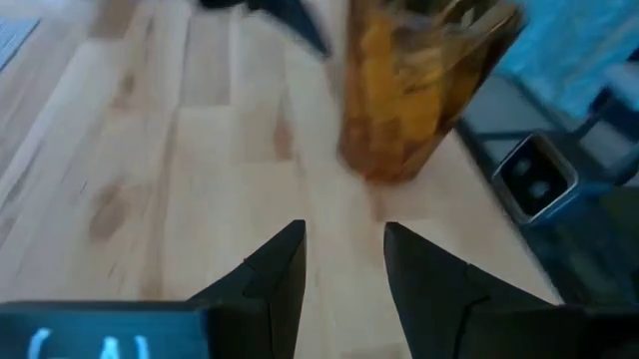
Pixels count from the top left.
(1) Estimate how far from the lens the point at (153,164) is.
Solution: 21.7 cm.
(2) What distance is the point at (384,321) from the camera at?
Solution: 17.0 cm.
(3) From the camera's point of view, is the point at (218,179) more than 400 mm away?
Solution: Nope.
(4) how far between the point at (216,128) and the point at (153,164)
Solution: 5.3 cm.
